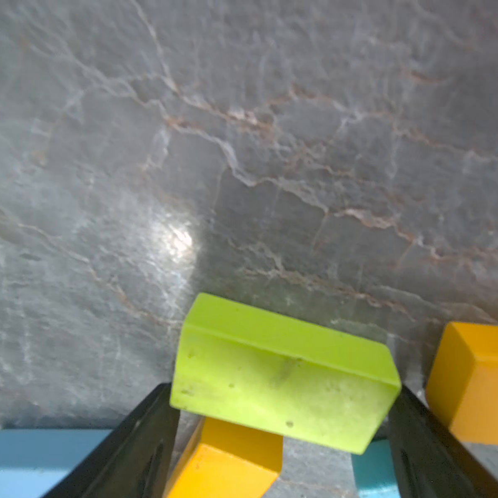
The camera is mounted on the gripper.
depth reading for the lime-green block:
7.5 cm
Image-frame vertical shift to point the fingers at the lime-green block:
up
